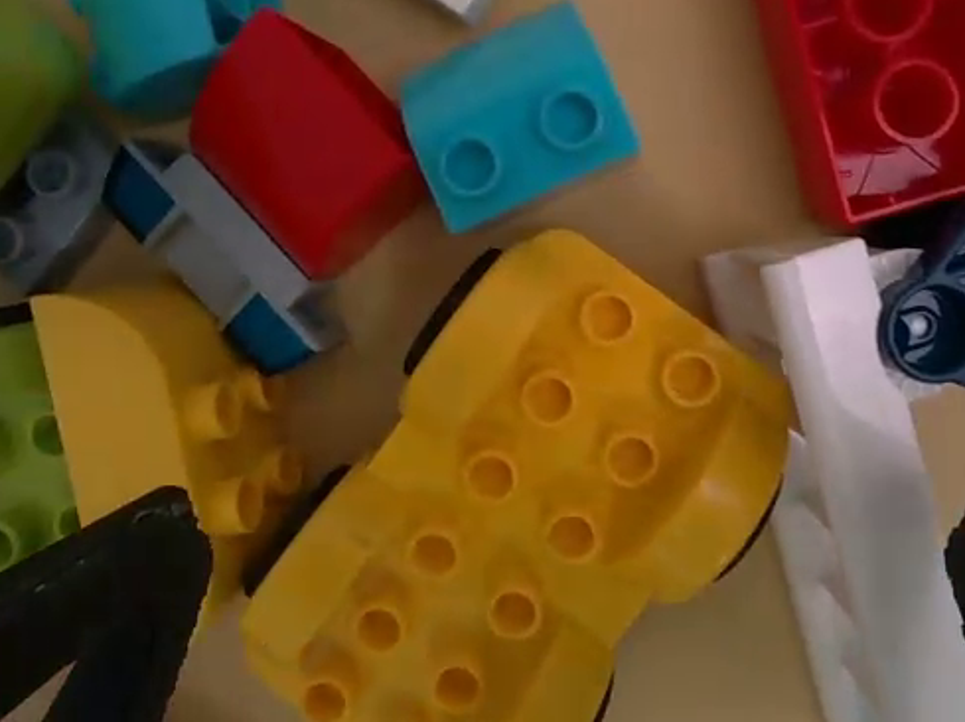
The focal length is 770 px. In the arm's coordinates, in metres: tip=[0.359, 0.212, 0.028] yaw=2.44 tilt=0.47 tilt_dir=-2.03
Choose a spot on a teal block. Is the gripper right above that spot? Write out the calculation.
Teal block: pixel (519, 117)
Going straight down, the gripper lands at: (597, 467)
Gap right in the image ≈ -0.011 m
Gap up in the image ≈ 0.056 m
Image right, in the arm's axes = (cos(yaw), sin(yaw)) = (cos(2.44), sin(2.44)) = (-0.764, 0.645)
Image up, in the arm's axes = (-sin(yaw), cos(yaw)) = (-0.645, -0.764)
Move = gap right · image right + gap up · image up = -0.011 · (-0.764, 0.645) + 0.056 · (-0.645, -0.764) = (-0.028, -0.050) m
Target = tip + move = (0.359, 0.212) + (-0.028, -0.050) = (0.331, 0.162) m
Distance to move = √((-0.028)² + (-0.050)²) = 0.057 m
Lined up (within 0.02 m)? 0.057 ≥ 0.02, so no
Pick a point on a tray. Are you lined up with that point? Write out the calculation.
Tray: pixel (683, 111)
Going straight down, the gripper lands at: (597, 467)
Gap right in the image ≈ 0.014 m
Gap up in the image ≈ 0.062 m
Image right, in the arm's axes = (cos(yaw), sin(yaw)) = (cos(2.44), sin(2.44)) = (-0.764, 0.645)
Image up, in the arm's axes = (-sin(yaw), cos(yaw)) = (-0.645, -0.764)
Move = gap right · image right + gap up · image up = 0.014 · (-0.764, 0.645) + 0.062 · (-0.645, -0.764) = (-0.051, -0.038) m
Target = tip + move = (0.359, 0.212) + (-0.051, -0.038) = (0.308, 0.174) m
Distance to move = √((-0.051)² + (-0.038)²) = 0.064 m
Lined up (within 0.02 m)? 0.064 ≥ 0.02, so no
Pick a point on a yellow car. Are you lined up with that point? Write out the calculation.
Yellow car: pixel (537, 466)
Going straight down, the gripper lands at: (597, 467)
Gap right in the image ≈ -0.011 m
Gap up in the image ≈ 0.000 m
Image right, in the arm's axes = (cos(yaw), sin(yaw)) = (cos(2.44), sin(2.44)) = (-0.764, 0.645)
Image up, in the arm's axes = (-sin(yaw), cos(yaw)) = (-0.645, -0.764)
Move = gap right · image right + gap up · image up = -0.011 · (-0.764, 0.645) + 0.000 · (-0.645, -0.764) = (0.008, -0.007) m
Target = tip + move = (0.359, 0.212) + (0.008, -0.007) = (0.367, 0.205) m
Distance to move = √(0.008² + (-0.007)²) = 0.011 m
Lined up (within 0.02 m)? 0.011 < 0.02, so yes
